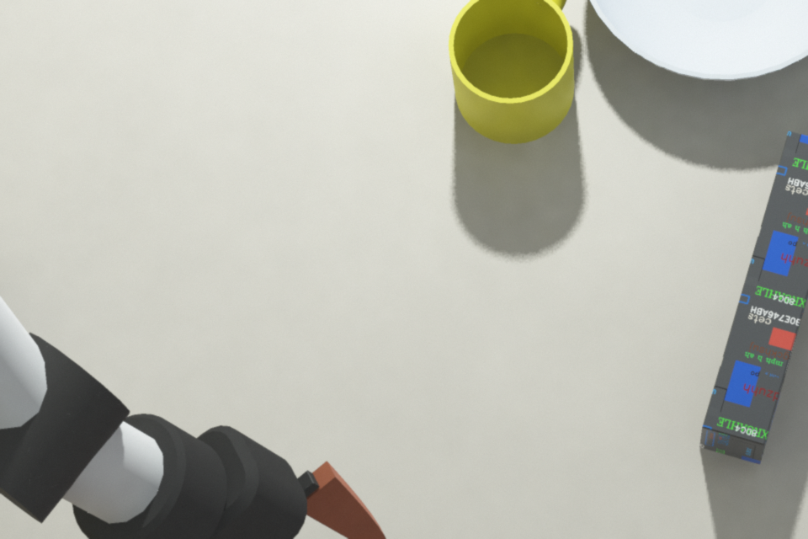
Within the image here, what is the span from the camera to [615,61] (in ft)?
6.14

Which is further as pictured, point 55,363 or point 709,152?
point 709,152

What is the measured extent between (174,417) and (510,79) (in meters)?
0.30

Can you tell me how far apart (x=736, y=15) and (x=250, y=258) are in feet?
1.11

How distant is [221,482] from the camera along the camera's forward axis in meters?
1.48

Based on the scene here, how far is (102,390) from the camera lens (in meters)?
1.39

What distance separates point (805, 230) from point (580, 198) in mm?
149

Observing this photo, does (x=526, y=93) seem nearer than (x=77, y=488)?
No

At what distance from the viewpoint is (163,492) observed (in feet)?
4.75

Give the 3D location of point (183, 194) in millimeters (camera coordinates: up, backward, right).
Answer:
(47, -1866, -137)

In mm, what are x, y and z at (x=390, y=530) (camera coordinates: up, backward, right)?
(-157, -1799, -8)

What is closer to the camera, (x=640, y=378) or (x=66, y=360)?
(x=66, y=360)

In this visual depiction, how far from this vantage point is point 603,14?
182.8 cm

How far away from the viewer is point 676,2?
6.150ft

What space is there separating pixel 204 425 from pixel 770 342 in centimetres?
34.6

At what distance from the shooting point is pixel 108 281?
1854 millimetres

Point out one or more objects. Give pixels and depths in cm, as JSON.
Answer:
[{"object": "box", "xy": [764, 317], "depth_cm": 176.4}]

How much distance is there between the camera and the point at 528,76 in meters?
1.87
